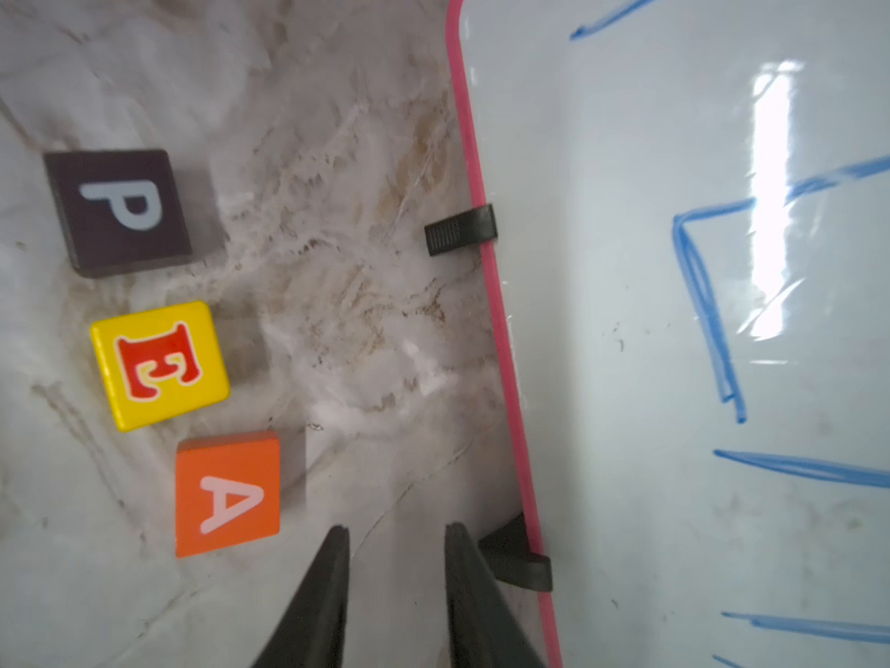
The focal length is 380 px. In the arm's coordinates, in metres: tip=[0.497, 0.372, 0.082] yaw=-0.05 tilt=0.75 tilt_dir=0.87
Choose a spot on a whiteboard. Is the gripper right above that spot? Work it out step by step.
Whiteboard: at (708, 149)
Going straight down, the gripper lands at: (326, 486)
Error right in the picture: about 0.094 m
Error up in the picture: about 0.110 m
Picture right, in the arm's axes = (cos(yaw), sin(yaw)) = (cos(-0.05), sin(-0.05)) = (0.999, -0.050)
Picture up, in the arm's axes = (-sin(yaw), cos(yaw)) = (0.050, 0.999)
Move = error right * picture right + error up * picture up = 0.094 * (0.999, -0.050) + 0.110 * (0.050, 0.999) = (0.099, 0.105) m
New position = tip + move = (0.497, 0.372) + (0.099, 0.105) = (0.596, 0.477) m
Distance to move = sqrt(0.099^2 + 0.105^2) = 0.144 m
Lined up (within 0.02 m)? 0.144 >= 0.02, so no
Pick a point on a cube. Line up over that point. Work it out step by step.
Cube: at (114, 188)
Going straight down, the gripper lands at: (326, 486)
Error right in the picture: about -0.071 m
Error up in the picture: about 0.090 m
Picture right, in the arm's axes = (cos(yaw), sin(yaw)) = (cos(-0.05), sin(-0.05)) = (0.999, -0.050)
Picture up, in the arm's axes = (-sin(yaw), cos(yaw)) = (0.050, 0.999)
Move = error right * picture right + error up * picture up = -0.071 * (0.999, -0.050) + 0.090 * (0.050, 0.999) = (-0.066, 0.093) m
New position = tip + move = (0.497, 0.372) + (-0.066, 0.093) = (0.431, 0.465) m
Distance to move = sqrt((-0.066)^2 + 0.093^2) = 0.114 m
Lined up to begin with (within 0.02 m)? 0.114 >= 0.02, so no
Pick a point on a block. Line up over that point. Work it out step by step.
Block: at (156, 349)
Going straight down, the gripper lands at: (326, 486)
Error right in the picture: about -0.057 m
Error up in the picture: about 0.047 m
Picture right, in the arm's axes = (cos(yaw), sin(yaw)) = (cos(-0.05), sin(-0.05)) = (0.999, -0.050)
Picture up, in the arm's axes = (-sin(yaw), cos(yaw)) = (0.050, 0.999)
Move = error right * picture right + error up * picture up = -0.057 * (0.999, -0.050) + 0.047 * (0.050, 0.999) = (-0.055, 0.050) m
New position = tip + move = (0.497, 0.372) + (-0.055, 0.050) = (0.442, 0.422) m
Distance to move = sqrt((-0.055)^2 + 0.050^2) = 0.074 m
Lined up to begin with (within 0.02 m)? 0.074 >= 0.02, so no
